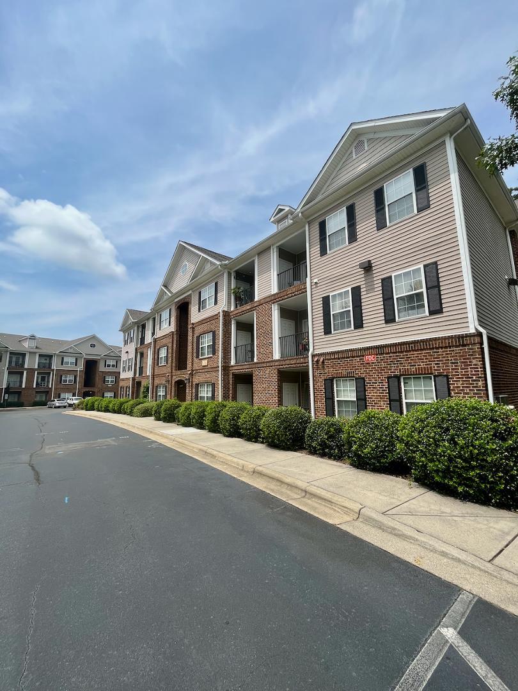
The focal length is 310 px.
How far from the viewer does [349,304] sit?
1170cm

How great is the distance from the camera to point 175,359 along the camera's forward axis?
24.2m

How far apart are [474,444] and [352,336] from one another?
6348 millimetres

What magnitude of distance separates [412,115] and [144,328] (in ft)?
89.6

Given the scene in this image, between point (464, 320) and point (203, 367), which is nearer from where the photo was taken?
point (464, 320)

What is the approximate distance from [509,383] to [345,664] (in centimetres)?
1000

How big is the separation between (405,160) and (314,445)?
9.60 m

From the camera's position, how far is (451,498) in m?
5.52

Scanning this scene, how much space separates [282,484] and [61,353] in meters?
59.5

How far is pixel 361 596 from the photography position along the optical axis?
3.10 metres

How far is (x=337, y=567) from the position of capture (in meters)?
3.59

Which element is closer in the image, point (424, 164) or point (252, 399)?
point (424, 164)

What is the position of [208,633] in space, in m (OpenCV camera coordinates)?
(-0.42, 2.39, 2.62)

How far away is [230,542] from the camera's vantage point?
4.15 meters

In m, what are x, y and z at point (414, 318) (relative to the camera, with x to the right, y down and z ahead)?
(4.72, -0.81, 9.59)

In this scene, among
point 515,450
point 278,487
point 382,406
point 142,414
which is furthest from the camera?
point 142,414

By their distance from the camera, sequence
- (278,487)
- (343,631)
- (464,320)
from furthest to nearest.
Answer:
(464,320) > (278,487) > (343,631)

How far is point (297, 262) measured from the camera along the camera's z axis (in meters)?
17.5

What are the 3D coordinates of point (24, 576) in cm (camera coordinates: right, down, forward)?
(-252, 249, 339)

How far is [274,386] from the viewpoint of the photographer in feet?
49.8

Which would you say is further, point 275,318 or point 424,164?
point 275,318

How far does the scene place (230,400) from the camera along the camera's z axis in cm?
1808

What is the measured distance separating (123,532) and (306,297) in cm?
1201
